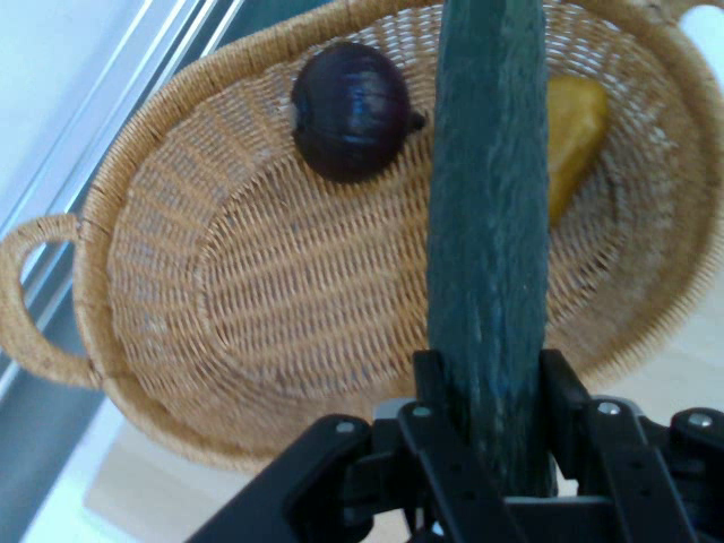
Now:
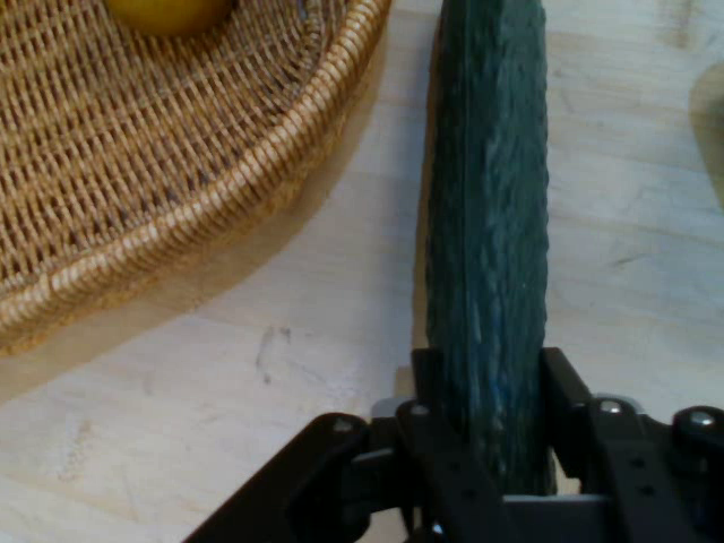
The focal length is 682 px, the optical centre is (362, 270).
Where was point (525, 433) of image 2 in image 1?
moved
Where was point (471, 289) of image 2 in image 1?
moved
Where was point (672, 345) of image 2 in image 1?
out of view
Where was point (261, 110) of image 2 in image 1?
[576, 284]
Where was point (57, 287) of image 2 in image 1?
hidden
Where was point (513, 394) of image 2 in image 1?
moved
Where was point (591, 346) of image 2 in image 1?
out of view
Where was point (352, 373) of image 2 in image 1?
hidden
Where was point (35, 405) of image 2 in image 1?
hidden
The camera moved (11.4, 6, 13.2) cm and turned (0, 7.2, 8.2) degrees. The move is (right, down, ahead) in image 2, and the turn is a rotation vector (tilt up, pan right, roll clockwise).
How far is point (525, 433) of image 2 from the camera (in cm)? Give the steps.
In image 1: it moved, so can't triangulate
Estimated depth ≈ 16.0 cm
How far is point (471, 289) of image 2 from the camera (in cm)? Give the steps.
In image 1: it moved, so can't triangulate
Estimated depth ≈ 16.9 cm
